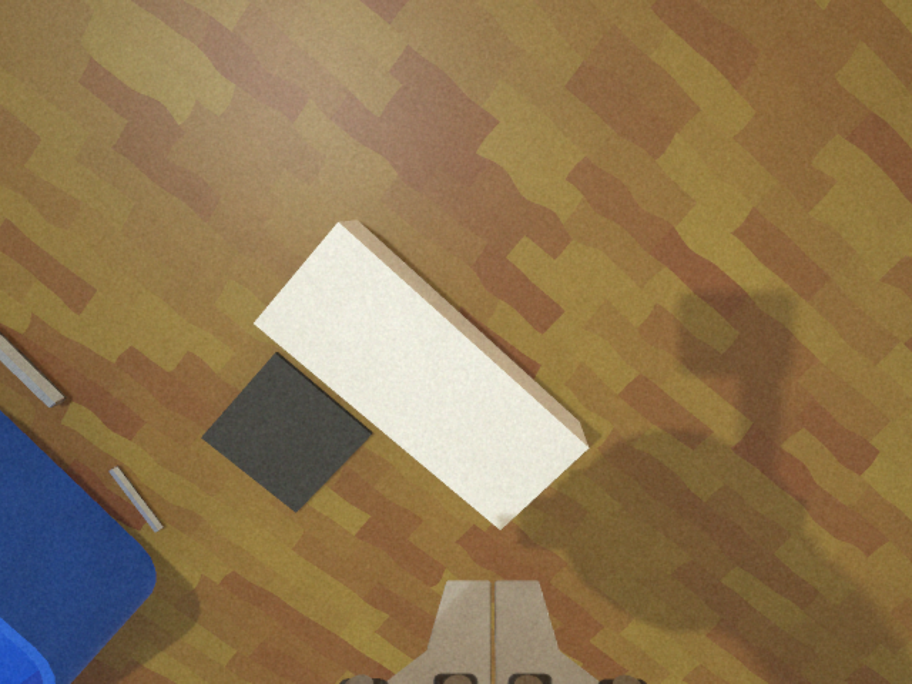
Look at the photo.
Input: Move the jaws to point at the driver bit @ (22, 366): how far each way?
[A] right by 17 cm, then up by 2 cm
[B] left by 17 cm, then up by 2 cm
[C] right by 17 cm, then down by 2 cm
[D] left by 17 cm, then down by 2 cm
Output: [B] left by 17 cm, then up by 2 cm
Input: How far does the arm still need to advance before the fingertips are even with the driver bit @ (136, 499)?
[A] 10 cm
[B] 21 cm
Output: [A] 10 cm
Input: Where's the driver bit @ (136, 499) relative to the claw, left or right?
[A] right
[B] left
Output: [B] left
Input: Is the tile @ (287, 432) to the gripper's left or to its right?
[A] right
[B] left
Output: [B] left
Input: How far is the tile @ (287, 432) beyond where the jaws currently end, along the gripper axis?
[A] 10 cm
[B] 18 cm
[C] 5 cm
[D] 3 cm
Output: [A] 10 cm
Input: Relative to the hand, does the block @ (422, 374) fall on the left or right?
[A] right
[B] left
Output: [B] left
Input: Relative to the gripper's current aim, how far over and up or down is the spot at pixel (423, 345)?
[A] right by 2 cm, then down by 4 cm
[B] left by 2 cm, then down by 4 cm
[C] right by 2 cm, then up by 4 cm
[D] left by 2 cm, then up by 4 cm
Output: [D] left by 2 cm, then up by 4 cm
